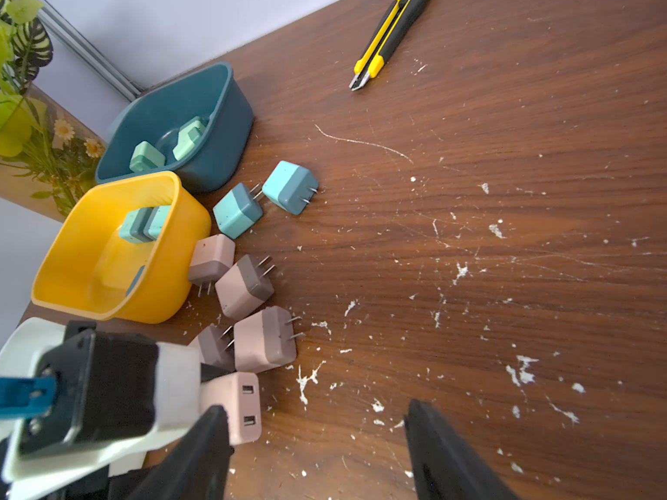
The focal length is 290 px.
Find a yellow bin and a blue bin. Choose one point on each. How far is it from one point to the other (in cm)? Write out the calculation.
Yellow bin: pixel (91, 265), depth: about 45.0 cm
Blue bin: pixel (207, 95), depth: about 44.7 cm
Difference across the image: about 30.4 cm
Depth difference = 45.0 - 44.7 = 0.3 cm
Distance = sqrt(difference across the image^2 + depth difference^2) = sqrt(30.4^2 + 0.3^2) = 30.4 cm
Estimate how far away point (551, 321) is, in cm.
18.3
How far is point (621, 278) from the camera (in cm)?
17.6
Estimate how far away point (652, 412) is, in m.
0.147
